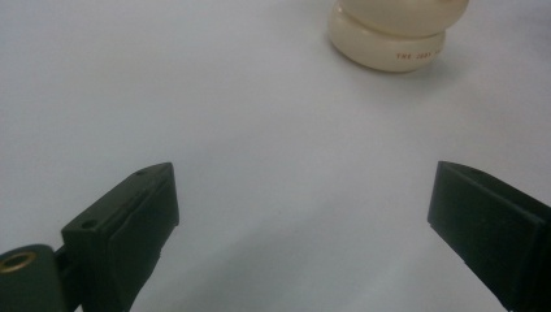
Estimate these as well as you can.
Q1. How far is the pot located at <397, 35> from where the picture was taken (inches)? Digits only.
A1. 8.3

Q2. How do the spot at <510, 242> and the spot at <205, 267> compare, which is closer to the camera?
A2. spot at <510, 242>

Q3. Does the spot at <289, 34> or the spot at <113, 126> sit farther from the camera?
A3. spot at <289, 34>

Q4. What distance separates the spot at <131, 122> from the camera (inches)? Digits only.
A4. 7.1

